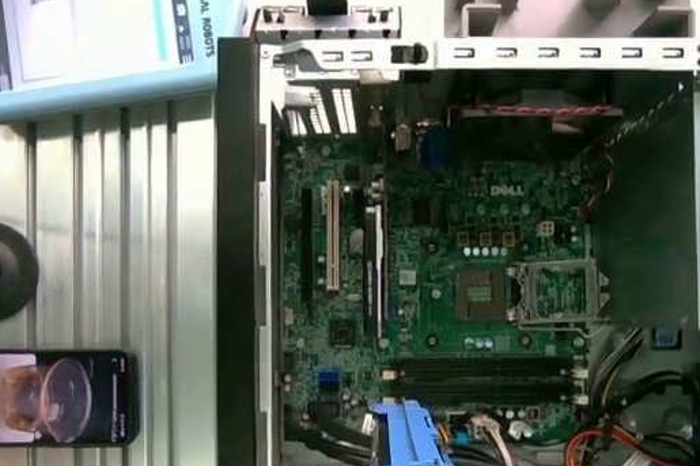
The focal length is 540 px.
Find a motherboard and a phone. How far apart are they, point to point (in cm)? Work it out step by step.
Motherboard: pixel (439, 287), depth ≈ 43.2 cm
Phone: pixel (61, 398), depth ≈ 43.4 cm
Gap in the image plane ≈ 32.0 cm
Depth gap = 43.4 - 43.2 = 0.2 cm
Total distance = √(gap in the image plane² + depth gap²) = √(32.0² + 0.2²) = 32.0 cm
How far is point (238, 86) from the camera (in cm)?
27.8
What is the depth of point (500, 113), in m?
0.292
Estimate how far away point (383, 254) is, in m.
0.363
